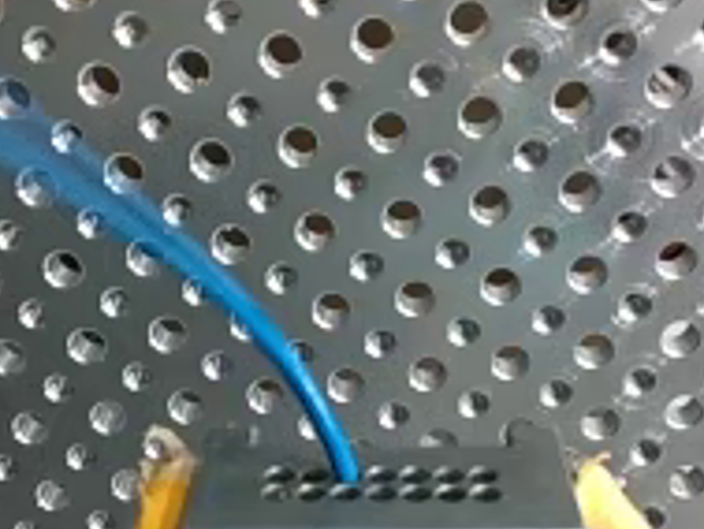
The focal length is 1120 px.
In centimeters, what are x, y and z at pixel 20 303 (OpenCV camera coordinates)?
(-7.8, 0.9, 26.7)

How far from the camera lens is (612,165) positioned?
249 mm

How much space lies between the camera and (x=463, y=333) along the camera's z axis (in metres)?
0.27

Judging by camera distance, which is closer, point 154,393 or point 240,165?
point 240,165

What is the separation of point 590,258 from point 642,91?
0.133 ft

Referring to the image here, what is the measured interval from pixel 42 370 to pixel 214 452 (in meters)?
0.15

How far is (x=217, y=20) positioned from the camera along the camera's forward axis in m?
0.24

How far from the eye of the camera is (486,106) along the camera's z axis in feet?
0.82

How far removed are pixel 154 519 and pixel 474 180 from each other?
0.14 metres

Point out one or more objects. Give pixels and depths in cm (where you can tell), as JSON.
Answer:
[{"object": "blue cable", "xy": [229, 284]}, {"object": "dark grey connector block", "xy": [381, 508], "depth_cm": 12.3}]

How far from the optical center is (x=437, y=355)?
0.878 feet

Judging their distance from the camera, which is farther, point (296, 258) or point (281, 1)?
point (296, 258)

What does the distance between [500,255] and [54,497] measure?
132 mm

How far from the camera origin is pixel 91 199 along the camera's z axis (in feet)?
0.84

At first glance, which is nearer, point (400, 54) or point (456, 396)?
point (400, 54)

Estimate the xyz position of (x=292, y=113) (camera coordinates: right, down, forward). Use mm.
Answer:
(-13, -33, 248)

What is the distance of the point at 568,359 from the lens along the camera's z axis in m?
0.27

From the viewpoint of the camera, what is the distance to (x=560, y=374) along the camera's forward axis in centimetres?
26.8
